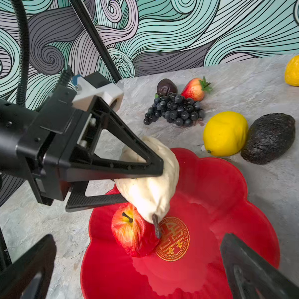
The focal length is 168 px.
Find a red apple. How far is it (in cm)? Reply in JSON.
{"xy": [132, 233], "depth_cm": 22.1}
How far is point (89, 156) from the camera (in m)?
0.116
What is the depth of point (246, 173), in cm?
27.2
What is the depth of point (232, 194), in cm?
22.6
